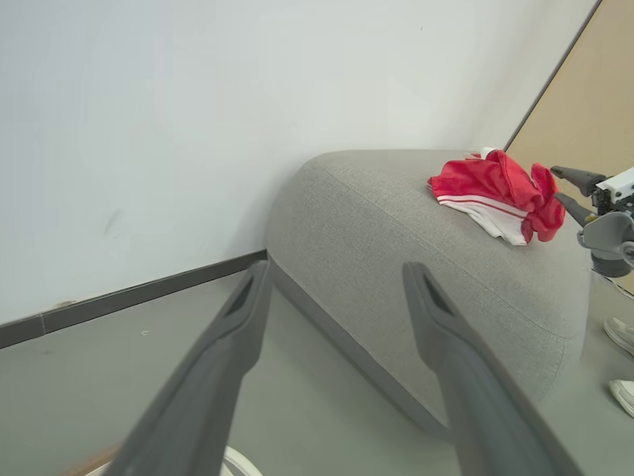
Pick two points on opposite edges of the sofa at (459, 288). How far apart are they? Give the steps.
Actual size ≈ 50.1 cm
Edge pixels: (320, 155), (556, 382)
Size in the image = √((556 − 320)² + (382 − 155)²) = 327 px
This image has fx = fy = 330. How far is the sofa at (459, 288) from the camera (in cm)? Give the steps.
Distance from the camera = focal length × actual size / size in the image = 330 × 50.1 / 327 = 50.6 cm
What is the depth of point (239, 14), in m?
0.42
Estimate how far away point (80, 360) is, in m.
0.49
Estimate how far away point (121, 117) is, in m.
0.40
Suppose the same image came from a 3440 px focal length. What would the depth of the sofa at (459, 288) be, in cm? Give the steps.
Distance from the camera = focal length × actual size / size in the image = 3440 × 50.1 / 327 = 527.0 cm
